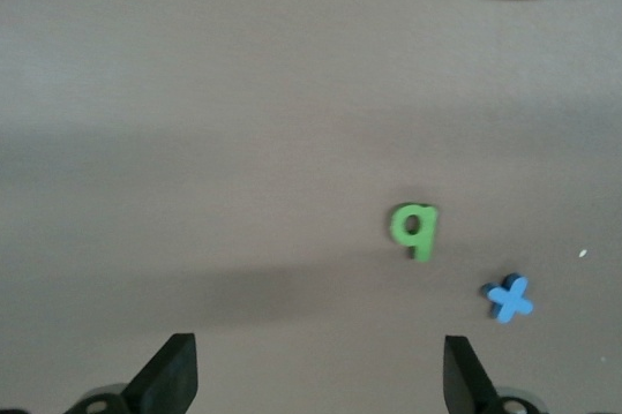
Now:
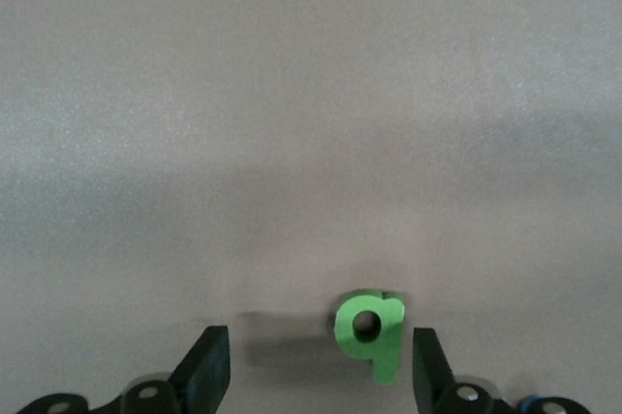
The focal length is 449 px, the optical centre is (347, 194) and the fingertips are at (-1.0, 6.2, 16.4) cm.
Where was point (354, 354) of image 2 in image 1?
[402, 241]
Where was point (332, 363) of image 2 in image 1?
[385, 248]
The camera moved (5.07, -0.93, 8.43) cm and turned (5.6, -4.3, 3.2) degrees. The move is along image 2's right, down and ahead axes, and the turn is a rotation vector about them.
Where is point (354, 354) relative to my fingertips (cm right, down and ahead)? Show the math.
Same point in image 1: (402, 241)
Lens distortion: small
Without the rotation = (402, 241) rotated by (-5.6, 4.3, -3.2) degrees = (442, 283)
Disparity in x = 442 - 354 = 88 px
Pixels from centre = 442 - 347 = 95 px
Depth = (focal length × move right - pixels from centre × move ahead) / disparity = (449 × 5.07 - 95 × 8.43) / 88 = (2276.43 - 800.85) / 88 = 1475.58 / 88 = 16.8 cm
Right of the camera = (x - centre x) × depth / focal length = (354 - 347) × 16.8 / 449 = 0.3 cm
Down from the camera = (y - centre y) × depth / focal length = (354 - 194) × 16.8 / 449 = 6.0 cm
From the fingertips = (right, down, depth) - fingertips = (0.3, 6.0, 16.8) - (-1.0, 6.2, 16.4) = (1.3, -0.2, 0.4) cm
If I closed now, would that point be between the fingertips? yes
